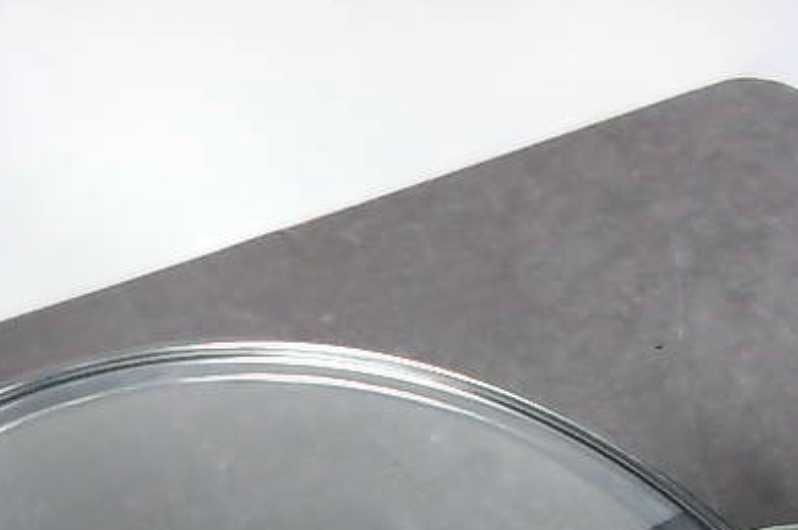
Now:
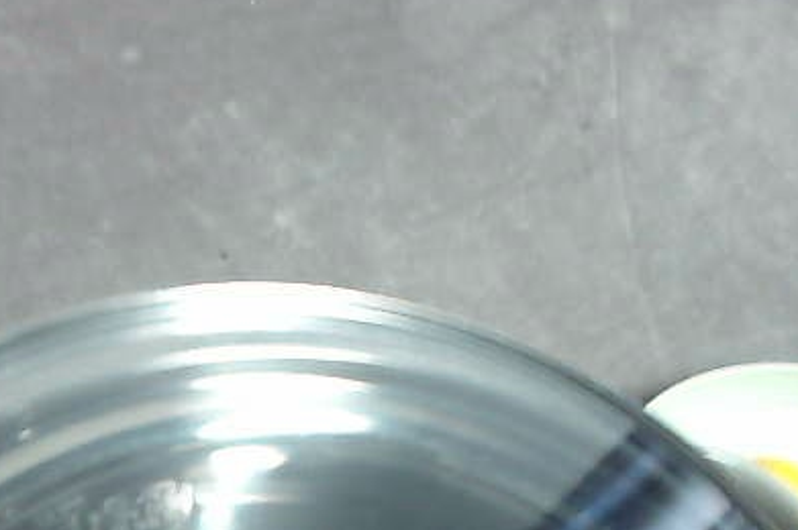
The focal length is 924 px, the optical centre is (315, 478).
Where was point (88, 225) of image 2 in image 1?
[307, 443]
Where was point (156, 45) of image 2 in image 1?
[343, 310]
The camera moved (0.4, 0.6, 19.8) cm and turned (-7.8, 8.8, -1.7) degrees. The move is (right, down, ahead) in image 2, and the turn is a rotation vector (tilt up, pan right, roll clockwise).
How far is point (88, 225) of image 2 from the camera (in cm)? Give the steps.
Same point in image 1: (307, 443)
Lens distortion: small
Corrected for the turn = (307, 443) rotated by (7.8, -8.8, 1.7) degrees = (165, 312)
Disparity in y = 312 - 225 = 87 px
Pixels from centre = 312 - 478 = -166 px
Depth = (focal length * move down - pixels from centre * move ahead) / disparity = (924 * 0.6 - (-166) * 19.8) / 87 = (554.4 - (-3286.8)) / 87 = 3841.2 / 87 = 44.2 cm
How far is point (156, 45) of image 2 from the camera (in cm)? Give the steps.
Same point in image 1: (343, 310)
Lens distortion: small
Corrected for the turn = (343, 310) rotated by (7.8, -8.8, 1.7) degrees = (206, 173)
Disparity in y = 173 - 45 = 128 px
Pixels from centre = 173 - 478 = -305 px
Depth = (focal length * move down - pixels from centre * move ahead) / disparity = (924 * 0.6 - (-305) * 19.8) / 128 = (554.4 - (-6039)) / 128 = 6593.4 / 128 = 51.5 cm
